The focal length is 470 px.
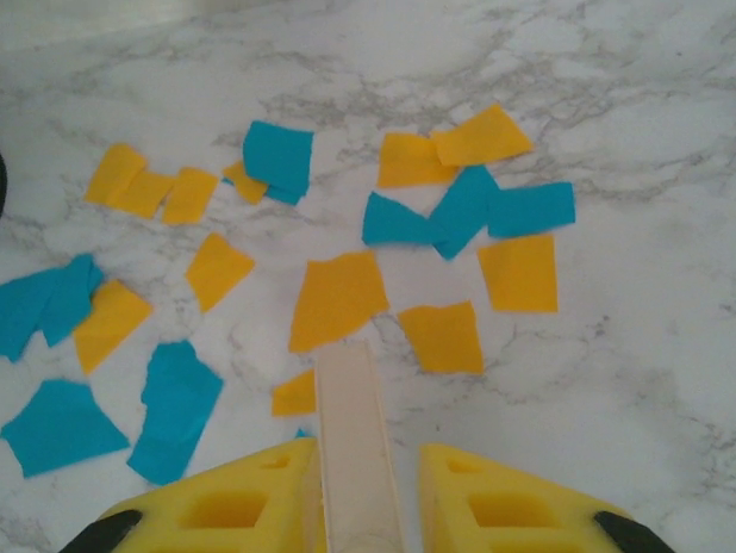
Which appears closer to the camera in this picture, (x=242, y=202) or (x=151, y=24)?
(x=242, y=202)

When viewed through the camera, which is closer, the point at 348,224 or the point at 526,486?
the point at 526,486

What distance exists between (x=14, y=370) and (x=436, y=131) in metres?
0.37

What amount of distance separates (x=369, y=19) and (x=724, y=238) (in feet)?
1.10

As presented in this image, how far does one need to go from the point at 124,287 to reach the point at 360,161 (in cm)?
20.8

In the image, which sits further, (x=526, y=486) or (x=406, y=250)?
(x=406, y=250)

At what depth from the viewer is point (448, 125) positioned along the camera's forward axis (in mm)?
364

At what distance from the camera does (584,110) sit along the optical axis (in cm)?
34.5

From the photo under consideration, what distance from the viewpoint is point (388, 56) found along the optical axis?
0.41 metres

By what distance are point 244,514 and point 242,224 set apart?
0.31 meters

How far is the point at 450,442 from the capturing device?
27.2 cm

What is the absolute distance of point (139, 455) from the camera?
30.6 centimetres

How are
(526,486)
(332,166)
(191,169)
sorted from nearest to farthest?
1. (526,486)
2. (332,166)
3. (191,169)

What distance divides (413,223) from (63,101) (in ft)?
1.29

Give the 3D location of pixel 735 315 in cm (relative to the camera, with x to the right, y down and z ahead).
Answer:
(21.3, 2.2, 26.9)

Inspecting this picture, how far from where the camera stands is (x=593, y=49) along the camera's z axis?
1.200ft

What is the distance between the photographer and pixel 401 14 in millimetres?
424

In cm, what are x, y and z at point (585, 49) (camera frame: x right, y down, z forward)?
(17.0, -17.8, 36.8)

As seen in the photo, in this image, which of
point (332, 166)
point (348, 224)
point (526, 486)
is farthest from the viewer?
point (332, 166)

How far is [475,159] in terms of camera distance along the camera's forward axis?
34.4 centimetres

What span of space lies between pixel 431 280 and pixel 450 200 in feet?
0.20

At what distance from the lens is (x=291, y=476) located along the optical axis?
73 millimetres

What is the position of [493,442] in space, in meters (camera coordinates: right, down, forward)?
(0.072, 0.096, 0.267)
